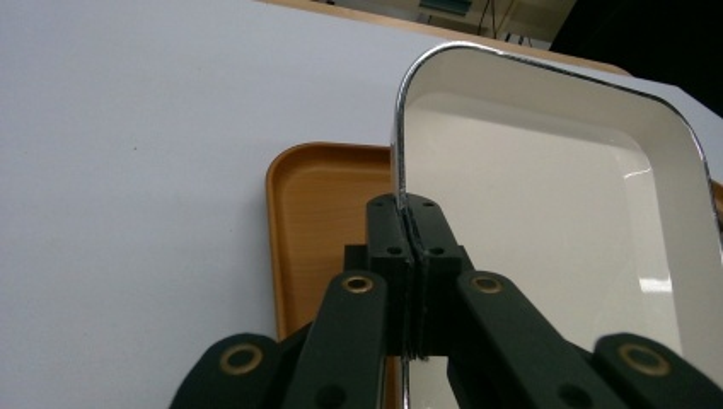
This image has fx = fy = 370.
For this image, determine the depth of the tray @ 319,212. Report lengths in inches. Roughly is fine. approx. 7 in
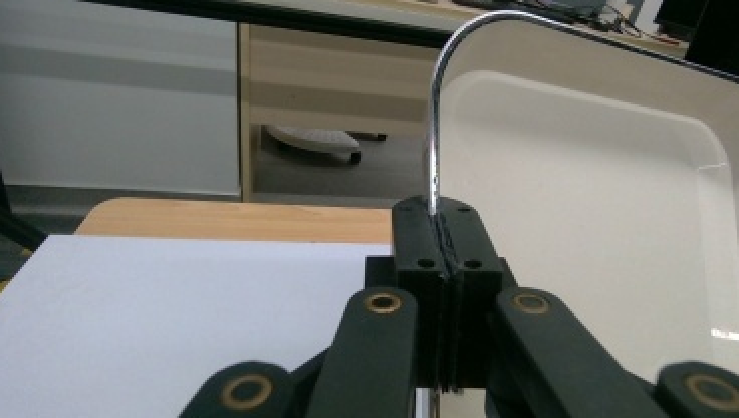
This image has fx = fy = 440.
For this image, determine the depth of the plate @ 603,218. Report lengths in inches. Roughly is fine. approx. 7 in
